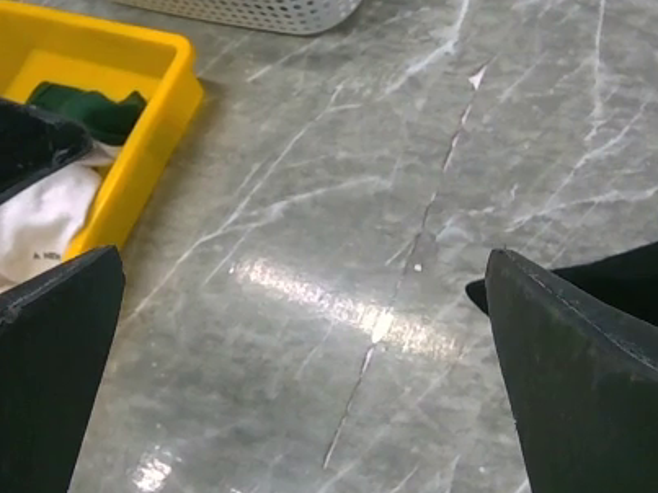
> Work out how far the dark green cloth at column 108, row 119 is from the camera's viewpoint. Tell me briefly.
Roughly 49.5 cm from the viewpoint.
